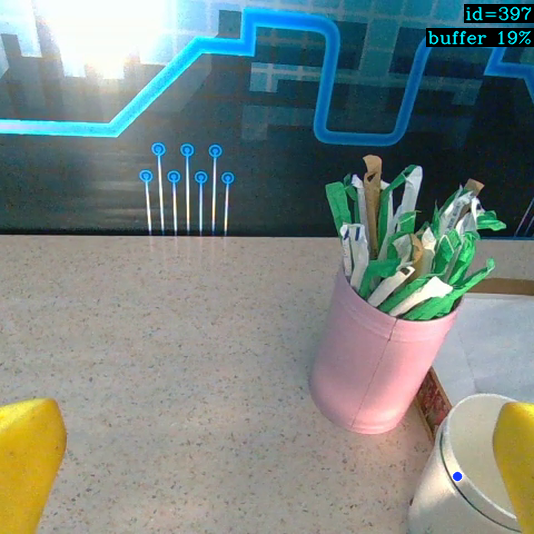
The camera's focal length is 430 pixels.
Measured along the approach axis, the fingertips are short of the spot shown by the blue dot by 0.110 meters.
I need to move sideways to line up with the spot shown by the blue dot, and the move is 0.111 meters right.
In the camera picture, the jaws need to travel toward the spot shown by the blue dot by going down.
